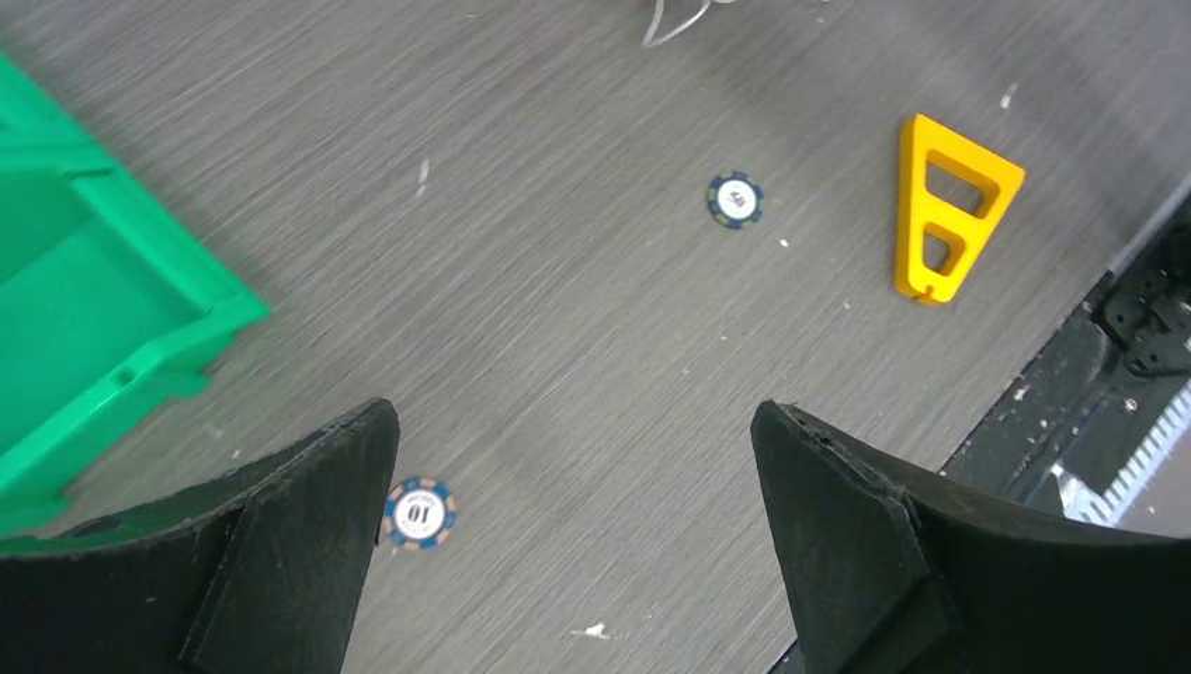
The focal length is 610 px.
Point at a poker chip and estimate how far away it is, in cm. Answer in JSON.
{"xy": [419, 506], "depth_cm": 34.8}
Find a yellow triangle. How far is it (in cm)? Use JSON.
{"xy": [936, 146], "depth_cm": 43.2}
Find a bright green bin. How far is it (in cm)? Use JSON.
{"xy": [125, 308], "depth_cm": 32.9}
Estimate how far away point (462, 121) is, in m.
0.38
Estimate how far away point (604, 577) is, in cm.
36.7
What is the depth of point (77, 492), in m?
0.32
